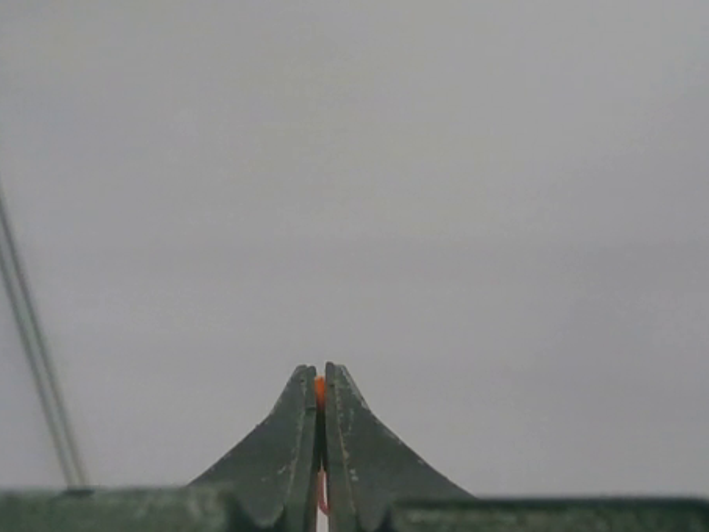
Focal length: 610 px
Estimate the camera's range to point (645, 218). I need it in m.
0.634
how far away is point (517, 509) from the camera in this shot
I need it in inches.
1.3
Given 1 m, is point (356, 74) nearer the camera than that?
yes
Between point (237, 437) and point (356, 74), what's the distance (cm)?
55.6
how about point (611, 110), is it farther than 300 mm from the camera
yes
